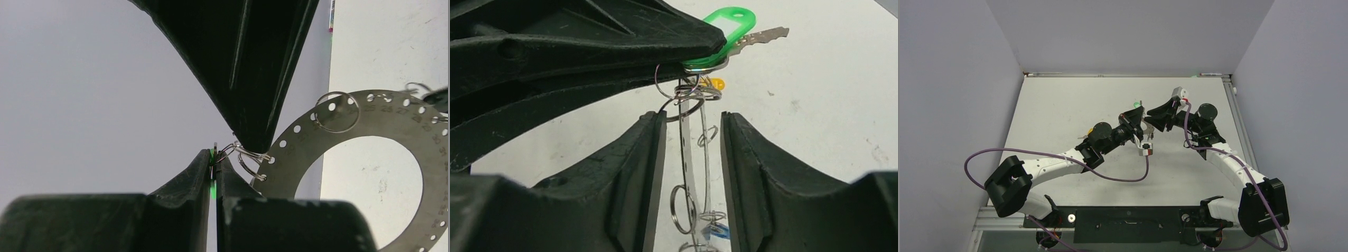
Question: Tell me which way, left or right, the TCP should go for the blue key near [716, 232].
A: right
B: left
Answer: A

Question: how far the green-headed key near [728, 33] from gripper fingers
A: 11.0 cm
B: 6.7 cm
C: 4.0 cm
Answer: C

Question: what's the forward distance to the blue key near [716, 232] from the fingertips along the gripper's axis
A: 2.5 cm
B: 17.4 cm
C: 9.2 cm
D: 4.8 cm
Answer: A

